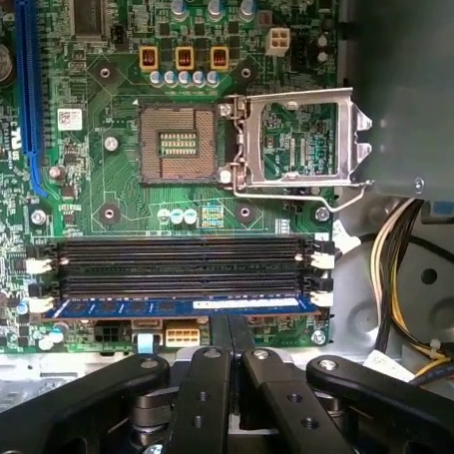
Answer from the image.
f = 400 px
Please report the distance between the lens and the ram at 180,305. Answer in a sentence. Seen from the camera, the ram at 180,305 lies at a depth of 0.202 m.
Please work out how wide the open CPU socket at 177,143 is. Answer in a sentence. The open CPU socket at 177,143 is roughly 0.040 m across.
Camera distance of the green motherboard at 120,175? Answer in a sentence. The scene depth at the green motherboard at 120,175 is 0.216 m.
